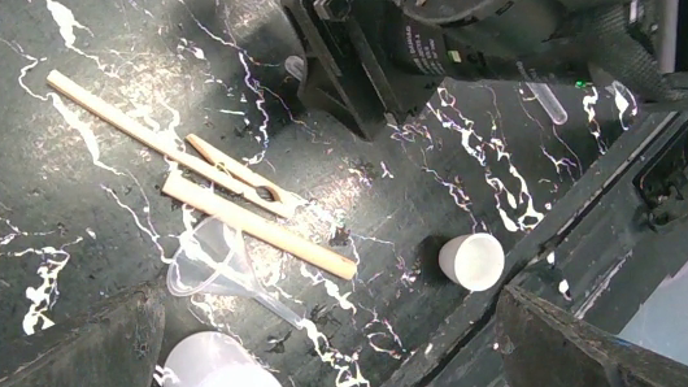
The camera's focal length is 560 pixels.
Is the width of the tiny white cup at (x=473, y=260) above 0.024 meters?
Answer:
yes
